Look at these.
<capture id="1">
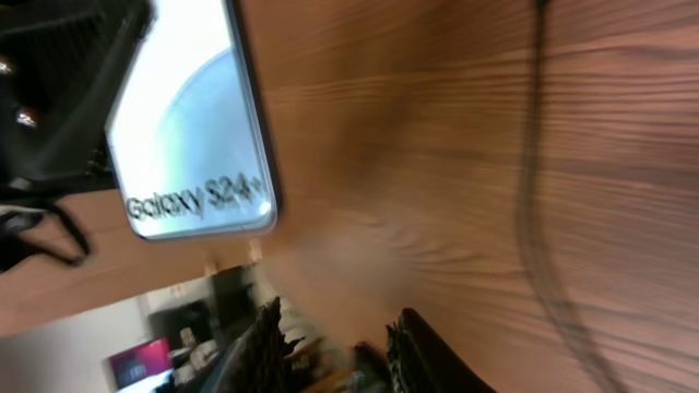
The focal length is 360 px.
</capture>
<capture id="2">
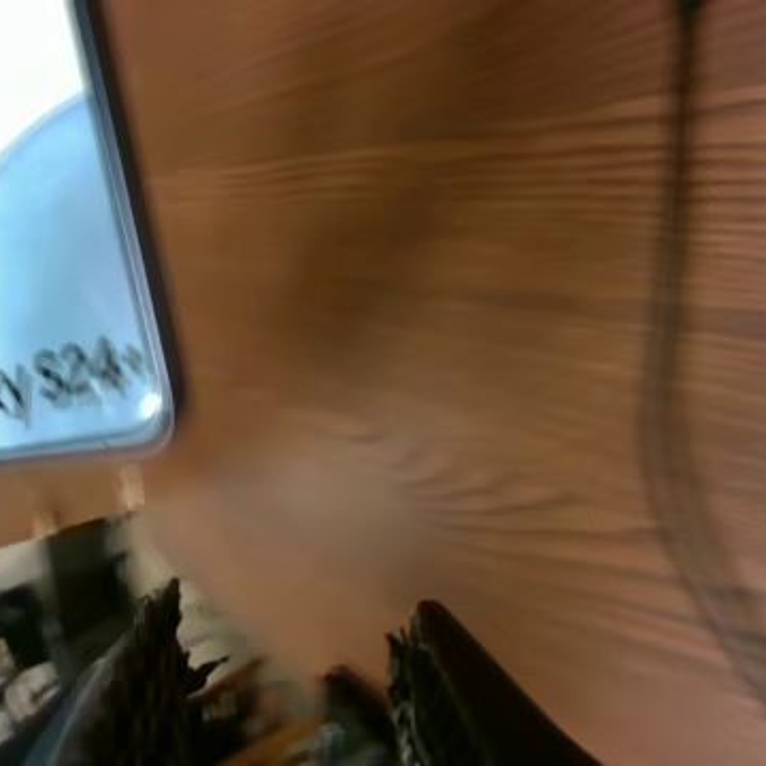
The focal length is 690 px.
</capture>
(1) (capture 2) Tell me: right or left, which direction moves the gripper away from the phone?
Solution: Right.
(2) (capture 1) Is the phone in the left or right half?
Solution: Left.
